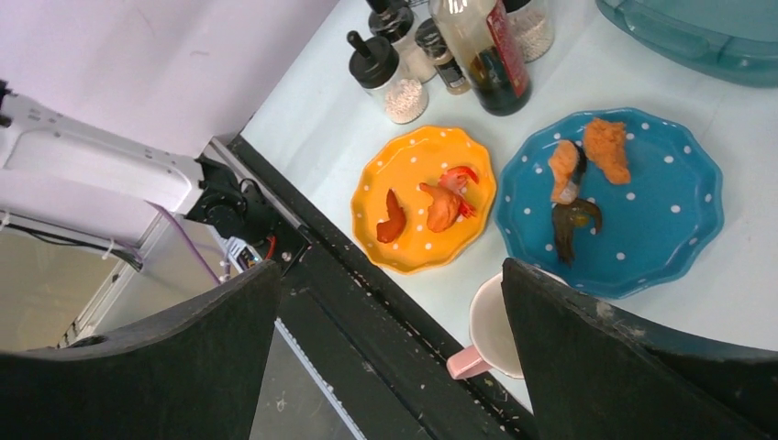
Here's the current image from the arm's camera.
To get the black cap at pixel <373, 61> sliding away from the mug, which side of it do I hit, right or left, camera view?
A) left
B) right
B)
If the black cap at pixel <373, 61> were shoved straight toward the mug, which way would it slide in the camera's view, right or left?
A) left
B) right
B)
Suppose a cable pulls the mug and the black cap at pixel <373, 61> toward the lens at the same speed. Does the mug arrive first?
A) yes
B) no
A)
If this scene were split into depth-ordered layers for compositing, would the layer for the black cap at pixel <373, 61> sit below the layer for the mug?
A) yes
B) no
A)
